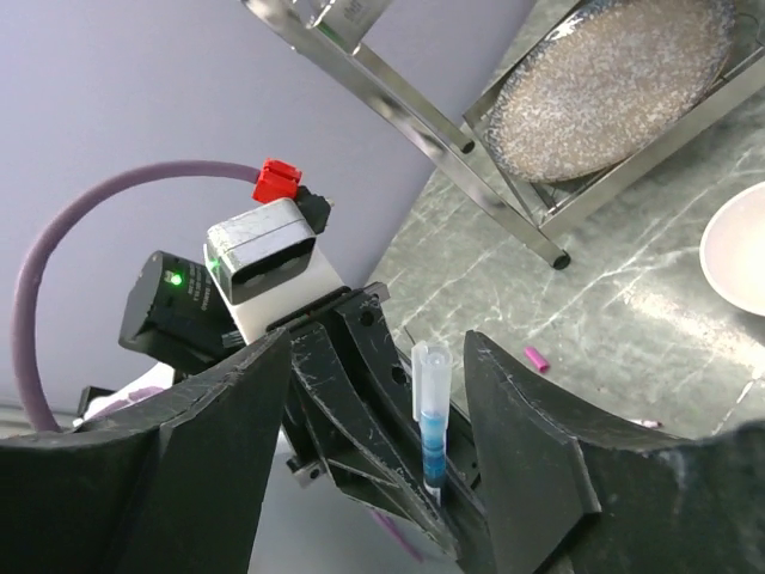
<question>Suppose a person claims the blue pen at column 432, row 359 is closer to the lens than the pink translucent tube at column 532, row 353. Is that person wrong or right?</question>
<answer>right</answer>
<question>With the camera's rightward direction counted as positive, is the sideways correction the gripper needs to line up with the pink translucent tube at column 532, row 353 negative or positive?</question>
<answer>positive</answer>
